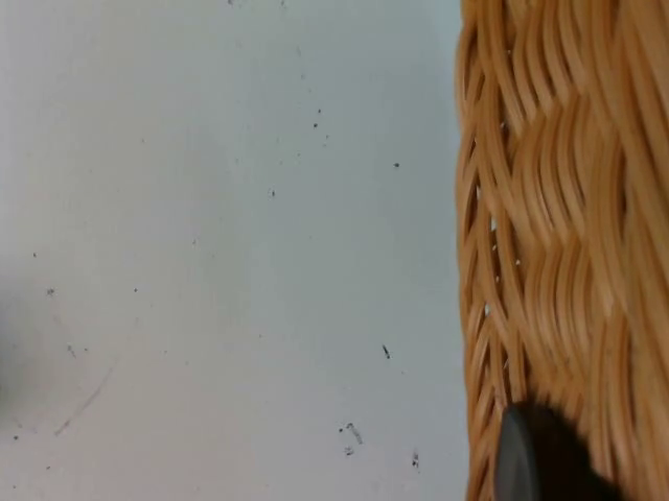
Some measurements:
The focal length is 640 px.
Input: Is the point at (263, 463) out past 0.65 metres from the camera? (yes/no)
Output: no
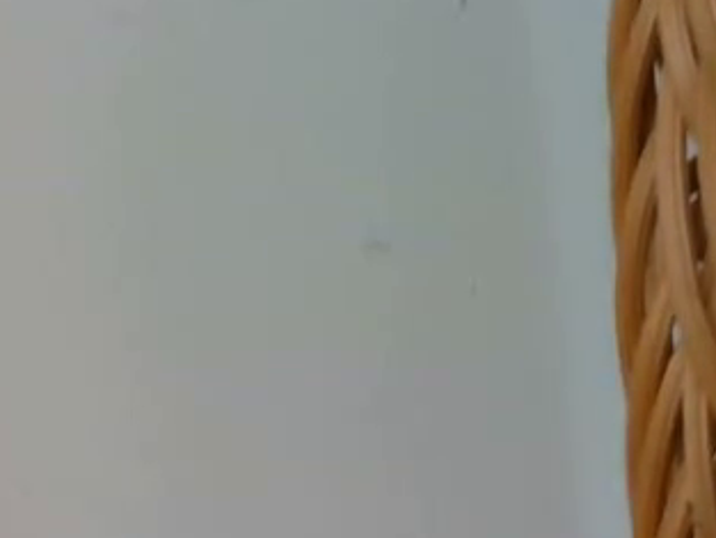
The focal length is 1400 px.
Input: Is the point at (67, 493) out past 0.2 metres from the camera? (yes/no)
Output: yes
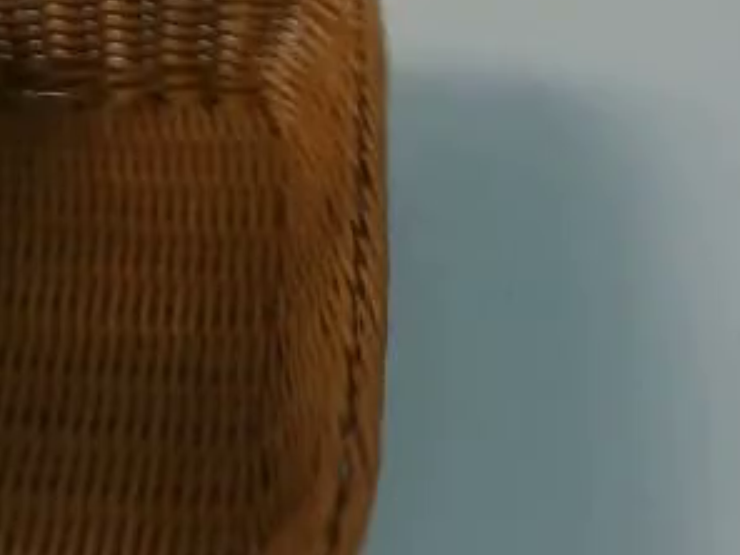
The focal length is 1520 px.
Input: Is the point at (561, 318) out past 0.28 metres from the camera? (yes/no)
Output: yes
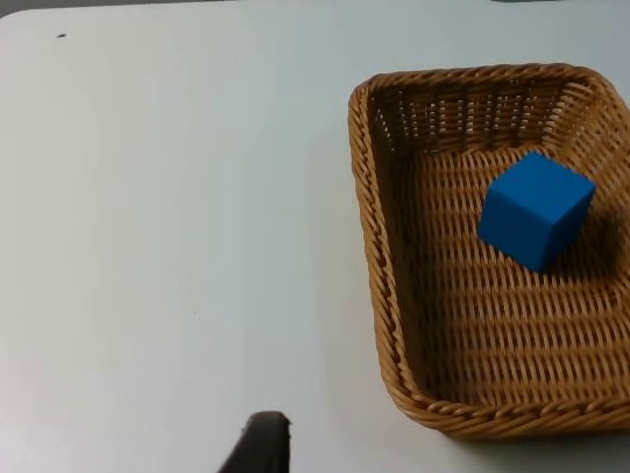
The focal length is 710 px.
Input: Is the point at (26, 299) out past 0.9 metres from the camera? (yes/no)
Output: no
